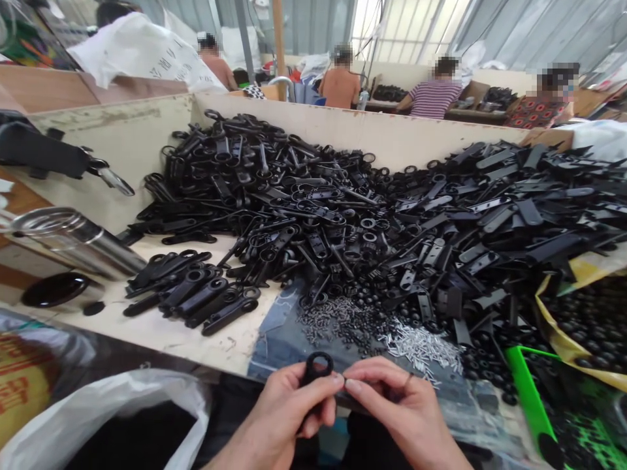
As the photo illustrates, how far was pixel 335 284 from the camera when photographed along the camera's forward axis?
379mm

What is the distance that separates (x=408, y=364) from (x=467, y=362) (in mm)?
88

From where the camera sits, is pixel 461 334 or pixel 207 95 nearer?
pixel 461 334

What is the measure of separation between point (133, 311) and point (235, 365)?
0.661 ft

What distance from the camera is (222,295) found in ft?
1.15

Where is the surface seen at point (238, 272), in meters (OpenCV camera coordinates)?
(-0.148, 0.099, 0.412)

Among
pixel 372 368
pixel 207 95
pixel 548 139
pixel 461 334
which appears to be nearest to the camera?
pixel 372 368

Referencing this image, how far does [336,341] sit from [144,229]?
19.33 inches

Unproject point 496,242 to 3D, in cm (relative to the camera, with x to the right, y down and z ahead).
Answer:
(33.1, 1.7, 36.8)

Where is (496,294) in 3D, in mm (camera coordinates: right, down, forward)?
(315, 136, 351)

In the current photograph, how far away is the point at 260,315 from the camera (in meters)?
0.35

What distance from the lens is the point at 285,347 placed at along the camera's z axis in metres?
0.32

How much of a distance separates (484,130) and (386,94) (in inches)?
93.61

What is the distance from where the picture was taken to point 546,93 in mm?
1412

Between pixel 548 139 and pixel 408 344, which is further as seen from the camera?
pixel 548 139

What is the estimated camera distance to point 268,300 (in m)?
0.38

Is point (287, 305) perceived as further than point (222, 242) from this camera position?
No

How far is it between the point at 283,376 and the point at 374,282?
0.773ft

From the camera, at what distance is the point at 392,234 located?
403 millimetres

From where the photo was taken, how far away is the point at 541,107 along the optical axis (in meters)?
1.48

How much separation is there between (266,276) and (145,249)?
28.3 cm

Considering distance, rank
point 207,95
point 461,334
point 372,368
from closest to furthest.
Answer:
point 372,368, point 461,334, point 207,95

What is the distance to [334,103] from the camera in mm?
1837
